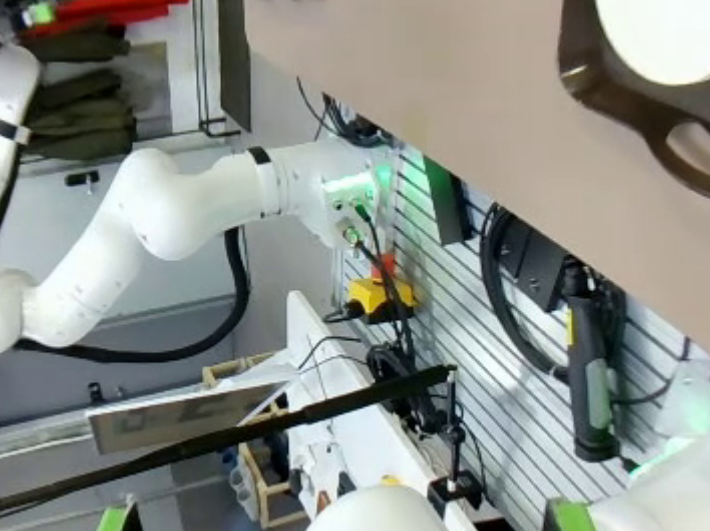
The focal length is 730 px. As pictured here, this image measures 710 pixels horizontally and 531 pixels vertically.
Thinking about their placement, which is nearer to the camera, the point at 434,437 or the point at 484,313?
the point at 484,313

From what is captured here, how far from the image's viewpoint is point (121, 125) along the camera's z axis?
391.2cm

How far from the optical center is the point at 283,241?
3.80 metres

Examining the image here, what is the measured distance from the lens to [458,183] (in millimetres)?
962

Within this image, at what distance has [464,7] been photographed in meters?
0.61

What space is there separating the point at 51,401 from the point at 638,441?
465.8 cm

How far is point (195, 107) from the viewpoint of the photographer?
13.922 feet

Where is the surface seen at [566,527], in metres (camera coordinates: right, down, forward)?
(0.041, 0.050, 0.129)

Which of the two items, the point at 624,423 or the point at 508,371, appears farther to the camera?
the point at 508,371

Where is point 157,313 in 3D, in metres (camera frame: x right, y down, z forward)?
(-1.306, 0.310, 4.680)

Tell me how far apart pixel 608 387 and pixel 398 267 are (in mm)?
514

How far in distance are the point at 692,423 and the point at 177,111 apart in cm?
398.6

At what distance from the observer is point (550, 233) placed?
0.57 metres

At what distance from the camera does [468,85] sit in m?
0.64

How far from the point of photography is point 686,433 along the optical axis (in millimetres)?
646

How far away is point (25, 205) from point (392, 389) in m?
3.73

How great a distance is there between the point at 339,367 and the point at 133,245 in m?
0.43

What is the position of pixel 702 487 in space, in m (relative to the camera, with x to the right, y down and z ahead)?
(0.283, 0.175, 0.523)

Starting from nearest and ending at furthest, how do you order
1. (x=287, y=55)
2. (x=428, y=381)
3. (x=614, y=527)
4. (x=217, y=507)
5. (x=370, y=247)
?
(x=614, y=527) < (x=428, y=381) < (x=287, y=55) < (x=370, y=247) < (x=217, y=507)

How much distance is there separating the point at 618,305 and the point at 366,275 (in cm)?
57.8

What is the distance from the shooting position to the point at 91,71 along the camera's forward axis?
385.6 cm

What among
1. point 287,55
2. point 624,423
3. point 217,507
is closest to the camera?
point 624,423

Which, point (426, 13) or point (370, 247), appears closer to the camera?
point (426, 13)
